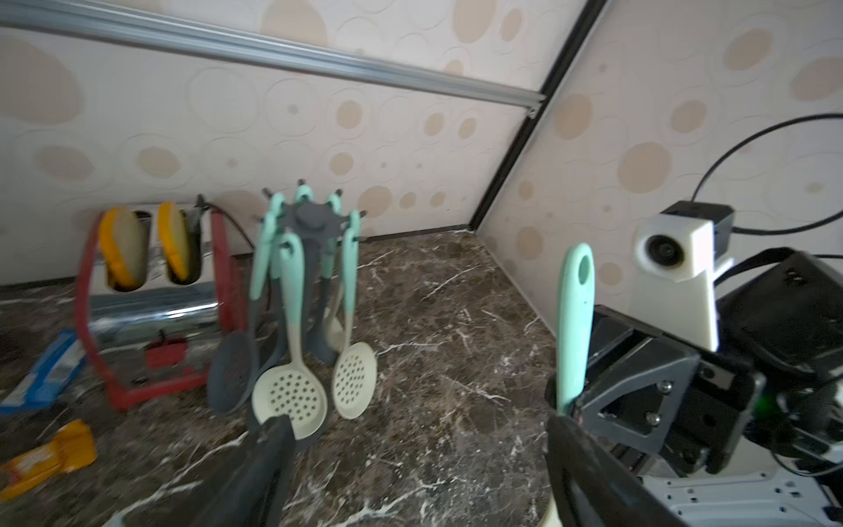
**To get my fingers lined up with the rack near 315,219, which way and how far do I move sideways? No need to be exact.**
Left 0.09 metres.

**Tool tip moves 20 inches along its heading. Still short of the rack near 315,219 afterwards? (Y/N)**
N.

